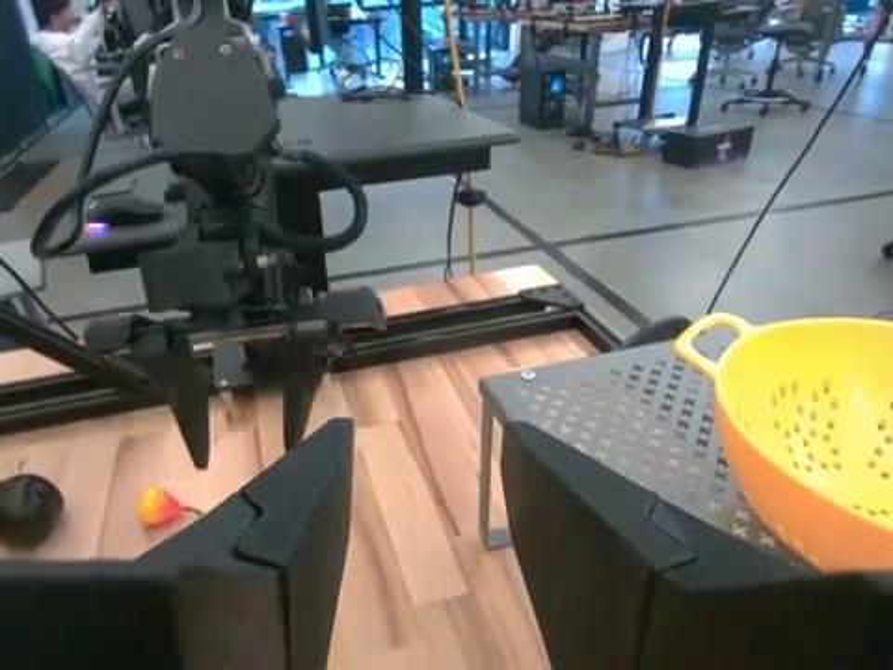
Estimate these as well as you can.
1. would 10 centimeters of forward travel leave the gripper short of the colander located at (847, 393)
yes
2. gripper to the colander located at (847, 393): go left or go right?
Right, no doubt.
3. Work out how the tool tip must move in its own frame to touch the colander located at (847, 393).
Go 22.0 centimeters right, 7.4 centimeters down and 17.3 centimeters forward.
